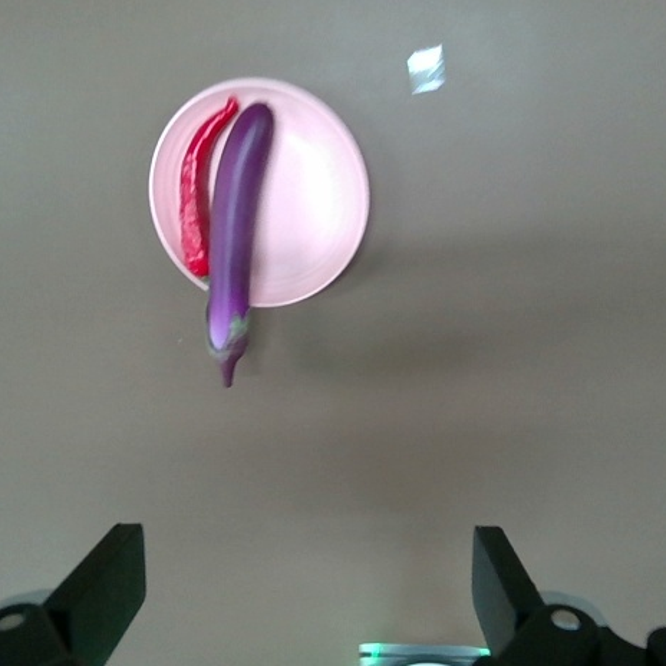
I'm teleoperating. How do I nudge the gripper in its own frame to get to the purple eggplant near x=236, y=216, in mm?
left: 85, up: 130, forward: 329

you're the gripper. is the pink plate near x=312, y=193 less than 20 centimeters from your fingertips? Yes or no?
No

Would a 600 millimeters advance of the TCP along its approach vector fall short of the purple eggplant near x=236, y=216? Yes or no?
No

